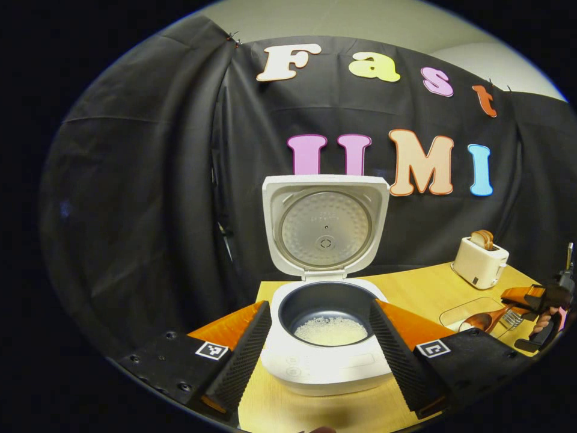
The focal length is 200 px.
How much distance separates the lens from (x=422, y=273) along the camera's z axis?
0.58m

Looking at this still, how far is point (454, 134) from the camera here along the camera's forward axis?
510 mm

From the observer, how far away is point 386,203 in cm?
30.9

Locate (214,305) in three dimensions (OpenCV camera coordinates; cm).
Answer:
(-28.9, 36.8, 60.9)

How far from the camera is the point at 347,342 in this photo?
29.7 cm

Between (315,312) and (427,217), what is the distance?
0.62m

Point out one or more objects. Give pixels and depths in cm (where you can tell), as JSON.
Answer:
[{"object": "white rice cooker", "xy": [326, 361]}, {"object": "tray", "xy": [464, 310], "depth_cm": 31.1}]

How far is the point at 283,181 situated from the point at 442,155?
0.70 m

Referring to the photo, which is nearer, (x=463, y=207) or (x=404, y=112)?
(x=404, y=112)

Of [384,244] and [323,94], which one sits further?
[384,244]

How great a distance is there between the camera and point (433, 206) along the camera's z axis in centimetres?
62.1

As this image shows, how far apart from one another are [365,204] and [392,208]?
42.4 cm

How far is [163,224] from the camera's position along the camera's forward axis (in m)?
0.43

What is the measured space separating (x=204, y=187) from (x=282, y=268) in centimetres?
40.2

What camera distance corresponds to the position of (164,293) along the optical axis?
15.45 inches

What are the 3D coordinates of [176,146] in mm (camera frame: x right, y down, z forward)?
(-344, -232, 464)

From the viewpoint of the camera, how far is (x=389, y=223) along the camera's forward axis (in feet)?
2.22
